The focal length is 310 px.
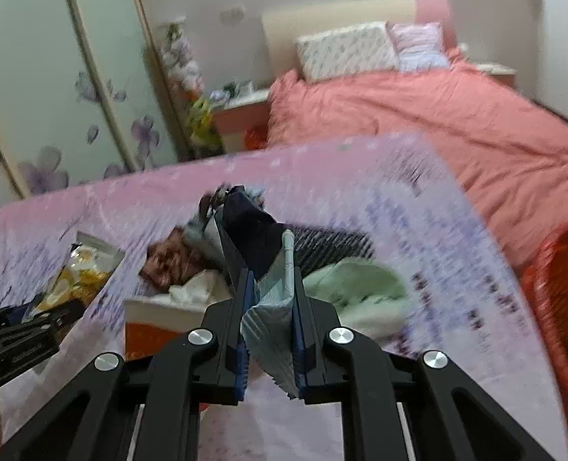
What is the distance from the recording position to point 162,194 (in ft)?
1.535

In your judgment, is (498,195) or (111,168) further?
(111,168)

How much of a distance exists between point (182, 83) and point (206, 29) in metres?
0.459

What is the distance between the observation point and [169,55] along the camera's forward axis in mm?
1817

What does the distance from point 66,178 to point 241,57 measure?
1535 millimetres

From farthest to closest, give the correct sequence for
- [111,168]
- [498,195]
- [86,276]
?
1. [111,168]
2. [498,195]
3. [86,276]

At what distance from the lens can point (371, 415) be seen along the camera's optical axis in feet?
0.167

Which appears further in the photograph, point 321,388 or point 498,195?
point 498,195

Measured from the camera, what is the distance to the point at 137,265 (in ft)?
1.113

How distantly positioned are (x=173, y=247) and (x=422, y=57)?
2140 millimetres

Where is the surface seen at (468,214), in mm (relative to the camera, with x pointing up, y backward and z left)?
(13, -299, -206)

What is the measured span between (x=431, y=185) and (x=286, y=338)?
338 millimetres

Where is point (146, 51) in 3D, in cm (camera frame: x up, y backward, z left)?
(130.8, -183.3, 102.0)

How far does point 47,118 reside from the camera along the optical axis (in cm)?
99.3

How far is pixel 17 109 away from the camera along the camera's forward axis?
804mm

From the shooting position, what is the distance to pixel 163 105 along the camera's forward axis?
2.095 m

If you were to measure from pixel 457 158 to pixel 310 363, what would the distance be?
3.294 feet

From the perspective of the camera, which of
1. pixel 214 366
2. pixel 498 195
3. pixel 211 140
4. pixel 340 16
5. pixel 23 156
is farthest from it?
pixel 211 140

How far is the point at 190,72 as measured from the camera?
1925mm

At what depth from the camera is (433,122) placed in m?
1.109

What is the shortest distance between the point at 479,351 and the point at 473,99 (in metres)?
1.522

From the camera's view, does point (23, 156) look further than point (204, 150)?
No

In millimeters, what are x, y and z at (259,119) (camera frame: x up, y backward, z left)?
(738, -1964, 164)
